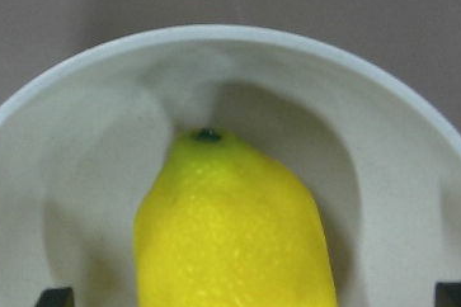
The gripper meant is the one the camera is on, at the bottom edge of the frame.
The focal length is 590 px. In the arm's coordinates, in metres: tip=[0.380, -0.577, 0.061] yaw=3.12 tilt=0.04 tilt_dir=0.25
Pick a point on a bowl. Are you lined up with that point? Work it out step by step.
Bowl: pixel (40, 197)
Spot straight below the gripper: (251, 300)
Offset right in the image ≈ -0.068 m
Offset up in the image ≈ 0.019 m
Image right, in the arm's axes = (cos(yaw), sin(yaw)) = (cos(3.12), sin(3.12)) = (-1.000, 0.022)
Image up, in the arm's axes = (-sin(yaw), cos(yaw)) = (-0.022, -1.000)
Move = offset right · image right + offset up · image up = -0.068 · (-1.000, 0.022) + 0.019 · (-0.022, -1.000) = (0.068, -0.020) m
Target = tip + move = (0.380, -0.577) + (0.068, -0.020) = (0.448, -0.597) m
Distance to move = √(0.068² + (-0.020)²) = 0.071 m
Lined up (within 0.02 m)? 0.071 ≥ 0.02, so no
